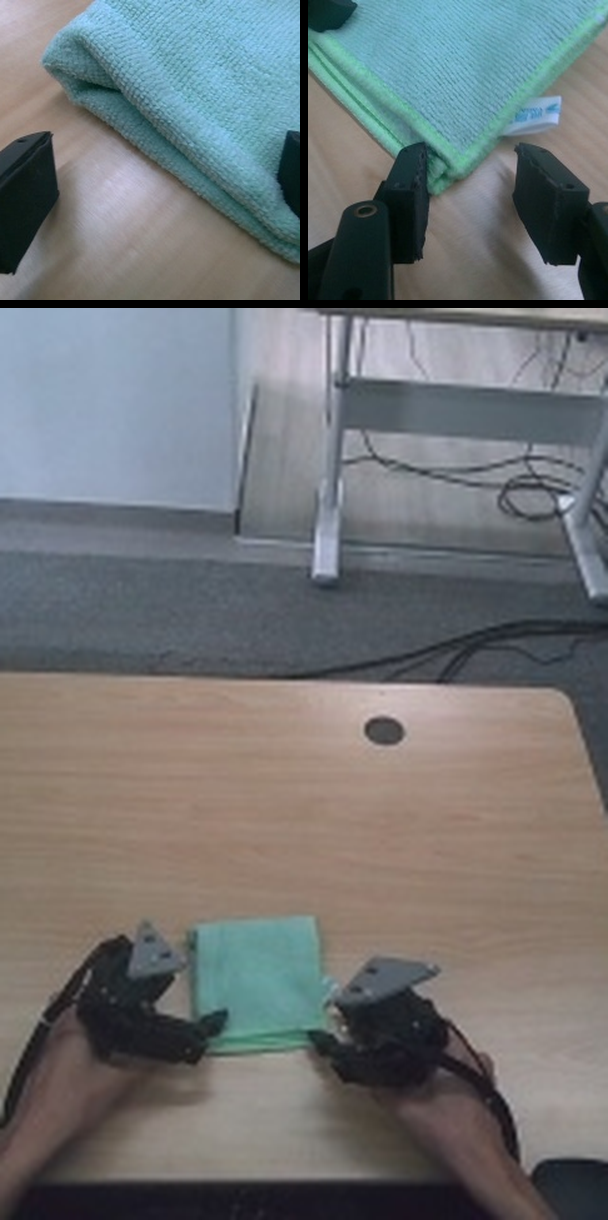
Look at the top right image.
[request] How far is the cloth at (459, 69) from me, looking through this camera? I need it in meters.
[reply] About 0.120 m from the camera.
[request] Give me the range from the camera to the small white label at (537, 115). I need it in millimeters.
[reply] It's 115 mm away.
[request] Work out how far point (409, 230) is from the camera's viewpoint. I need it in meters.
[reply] It's 0.071 m away.
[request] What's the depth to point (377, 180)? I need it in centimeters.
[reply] It's 11.2 cm away.
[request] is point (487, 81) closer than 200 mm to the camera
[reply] Yes.
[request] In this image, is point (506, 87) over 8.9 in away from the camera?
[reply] No.
